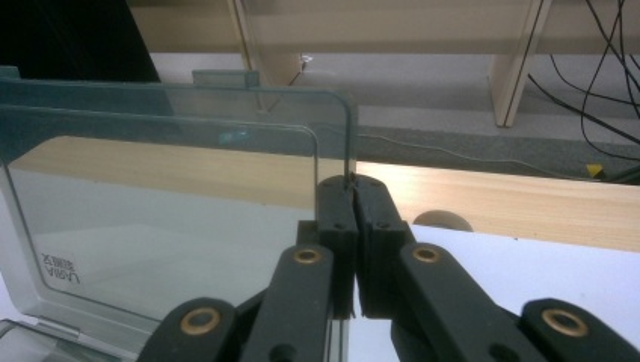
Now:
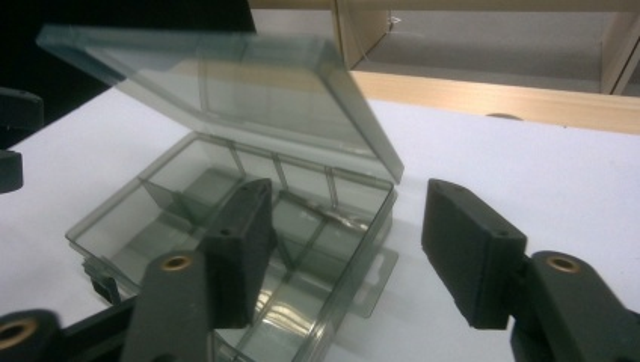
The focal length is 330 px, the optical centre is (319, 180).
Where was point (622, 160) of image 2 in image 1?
[591, 289]
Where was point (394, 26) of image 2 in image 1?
[307, 65]
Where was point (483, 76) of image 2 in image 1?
[396, 111]
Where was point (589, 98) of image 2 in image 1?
[523, 182]
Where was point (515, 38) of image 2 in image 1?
[418, 74]
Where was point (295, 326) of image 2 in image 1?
out of view
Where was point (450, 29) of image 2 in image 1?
[360, 67]
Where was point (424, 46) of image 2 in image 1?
[338, 84]
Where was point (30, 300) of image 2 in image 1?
out of view
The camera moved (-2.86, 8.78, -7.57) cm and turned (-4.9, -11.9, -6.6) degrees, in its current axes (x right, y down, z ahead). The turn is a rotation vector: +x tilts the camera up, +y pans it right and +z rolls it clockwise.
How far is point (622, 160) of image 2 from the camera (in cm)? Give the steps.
In image 1: (591, 289)
Lens distortion: small
Corrected for the turn = (591, 289) rotated by (4.9, 11.9, 6.6) degrees = (702, 319)
Disparity in y = 319 - 160 = 159 px
Pixels from centre = 319 - 180 = 139 px
Depth = (focal length · move down - pixels from centre · move ahead) / disparity = (330 · 8.78 - 139 · (-7.57)) / 159 = (2897.4 - (-1052.23)) / 159 = 3949.63 / 159 = 24.8 cm
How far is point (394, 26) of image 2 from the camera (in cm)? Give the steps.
In image 1: (307, 65)
Lens distortion: small
Corrected for the turn = (307, 65) rotated by (4.9, 11.9, 6.6) degrees = (393, 33)
Disparity in y = 33 - 26 = 7 px, too small to triangulate
Depth by eye ≈ 220.1 cm
